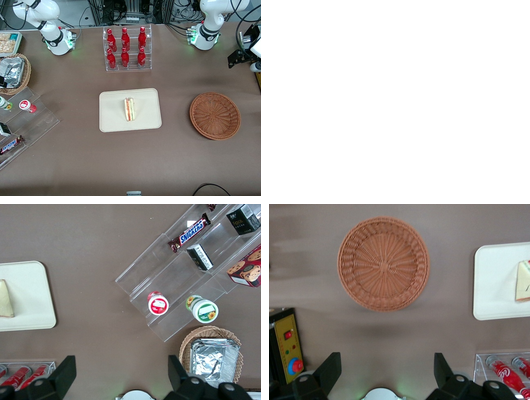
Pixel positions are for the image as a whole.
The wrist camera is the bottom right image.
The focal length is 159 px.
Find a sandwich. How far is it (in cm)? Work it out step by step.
Pixel: (522, 282)
Opposite edges: (522, 261), (522, 301)
Size in pixels = 301 - 261 = 40 px
Physical size ≈ 14.8 cm
Depth = focal length · physical size / size in pixels = 159 · 14.8 / 40 = 58.8 cm
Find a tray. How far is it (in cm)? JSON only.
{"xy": [493, 285], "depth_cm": 57.1}
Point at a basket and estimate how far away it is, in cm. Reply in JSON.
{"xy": [383, 263], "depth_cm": 53.8}
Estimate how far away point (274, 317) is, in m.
0.484
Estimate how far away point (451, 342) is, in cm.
62.1
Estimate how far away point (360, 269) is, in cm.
54.1
